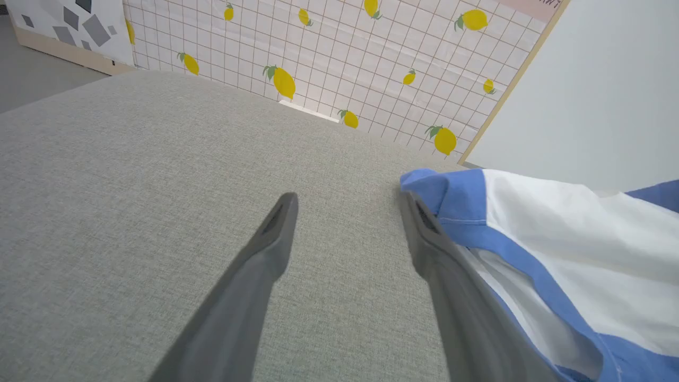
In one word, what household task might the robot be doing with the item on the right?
Folding
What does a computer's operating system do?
It manages the computer's hardware and lets other programs run.
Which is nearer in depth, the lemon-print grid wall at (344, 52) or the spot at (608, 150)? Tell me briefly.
Should be the lemon-print grid wall at (344, 52).
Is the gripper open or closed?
It is open.
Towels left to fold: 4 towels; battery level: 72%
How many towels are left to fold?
4 towels
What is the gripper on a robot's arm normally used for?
Grasping and holding things
